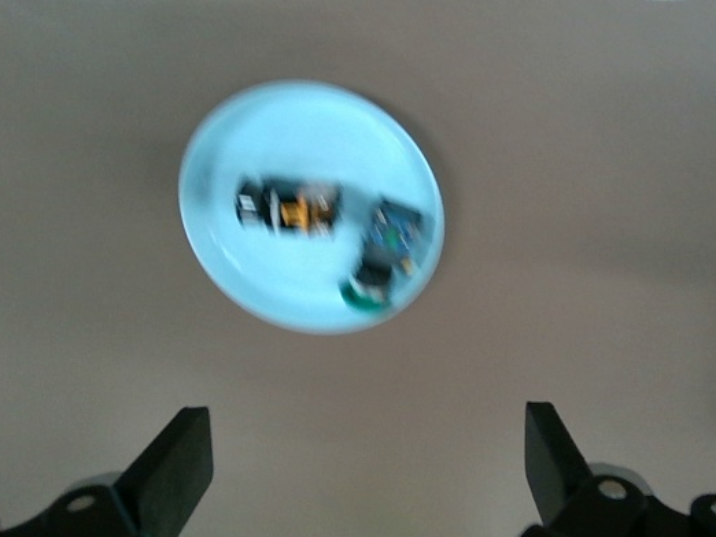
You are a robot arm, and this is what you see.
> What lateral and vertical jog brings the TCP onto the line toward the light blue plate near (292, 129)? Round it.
left: 7 centimetres and up: 10 centimetres
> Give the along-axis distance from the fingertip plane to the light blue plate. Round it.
21 centimetres
